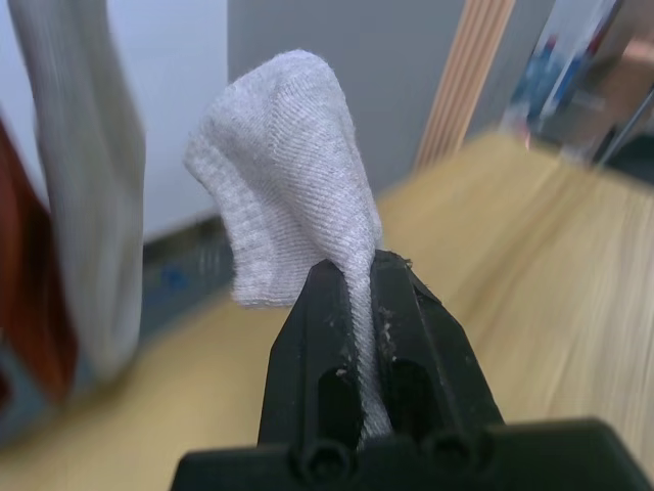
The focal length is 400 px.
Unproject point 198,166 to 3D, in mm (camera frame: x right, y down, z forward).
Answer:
(-38, -22, 116)

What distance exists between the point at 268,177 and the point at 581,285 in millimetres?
384

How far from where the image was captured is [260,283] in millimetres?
115

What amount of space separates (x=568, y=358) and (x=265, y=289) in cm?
29.2

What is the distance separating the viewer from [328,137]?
95mm

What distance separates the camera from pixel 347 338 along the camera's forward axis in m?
0.070

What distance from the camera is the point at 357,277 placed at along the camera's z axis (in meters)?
0.086

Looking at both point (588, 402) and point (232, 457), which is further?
point (588, 402)

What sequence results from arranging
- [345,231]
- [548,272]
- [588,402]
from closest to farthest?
[345,231], [588,402], [548,272]

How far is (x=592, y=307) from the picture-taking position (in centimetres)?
36.3

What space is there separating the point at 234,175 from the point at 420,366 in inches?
2.91

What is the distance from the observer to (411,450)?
53 mm

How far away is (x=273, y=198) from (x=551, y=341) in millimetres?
304

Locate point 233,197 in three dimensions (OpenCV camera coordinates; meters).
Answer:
(-0.027, -0.012, 0.113)

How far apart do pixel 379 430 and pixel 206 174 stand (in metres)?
0.081

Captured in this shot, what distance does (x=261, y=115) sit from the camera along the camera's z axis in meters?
0.100

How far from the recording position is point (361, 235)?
90 millimetres

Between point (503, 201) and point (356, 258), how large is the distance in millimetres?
443

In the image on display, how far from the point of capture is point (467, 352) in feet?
0.220

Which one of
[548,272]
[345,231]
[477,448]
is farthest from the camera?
[548,272]

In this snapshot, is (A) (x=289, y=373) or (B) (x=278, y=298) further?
(B) (x=278, y=298)

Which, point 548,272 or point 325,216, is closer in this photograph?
point 325,216

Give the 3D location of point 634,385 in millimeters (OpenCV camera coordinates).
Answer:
(225, 106, 301)
